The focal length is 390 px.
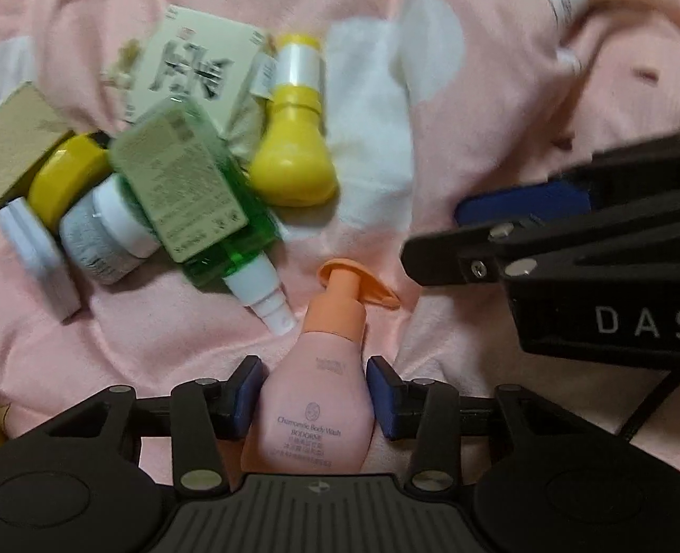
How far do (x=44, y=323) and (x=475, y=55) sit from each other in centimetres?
21.9

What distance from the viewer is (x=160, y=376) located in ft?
0.495

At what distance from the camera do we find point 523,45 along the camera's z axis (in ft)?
0.387

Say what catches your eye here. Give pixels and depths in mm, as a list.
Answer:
- green bottle [206,215]: 153 mm
- cream printed box [195,67]: 162 mm
- pink body wash bottle [317,405]: 115 mm
- yellow bulb-shaped bottle [293,167]: 159 mm

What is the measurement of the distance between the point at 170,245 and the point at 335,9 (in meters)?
0.150

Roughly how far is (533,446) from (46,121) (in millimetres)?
229

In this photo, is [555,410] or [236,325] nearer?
[555,410]

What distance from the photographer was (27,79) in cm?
17.0

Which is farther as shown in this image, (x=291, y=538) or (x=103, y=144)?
(x=103, y=144)

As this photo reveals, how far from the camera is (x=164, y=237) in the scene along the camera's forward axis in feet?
0.496

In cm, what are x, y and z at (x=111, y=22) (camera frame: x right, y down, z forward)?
(-14.3, -16.2, 18.0)

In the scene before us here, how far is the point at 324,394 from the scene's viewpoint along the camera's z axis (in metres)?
0.119

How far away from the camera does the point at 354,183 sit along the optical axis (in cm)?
17.6

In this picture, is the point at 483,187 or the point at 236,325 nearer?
the point at 483,187

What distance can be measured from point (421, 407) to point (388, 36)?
0.586 ft

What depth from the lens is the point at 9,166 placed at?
0.441ft

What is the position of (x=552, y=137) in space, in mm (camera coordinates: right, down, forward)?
(97, -62, 152)

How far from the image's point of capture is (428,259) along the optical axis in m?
0.131
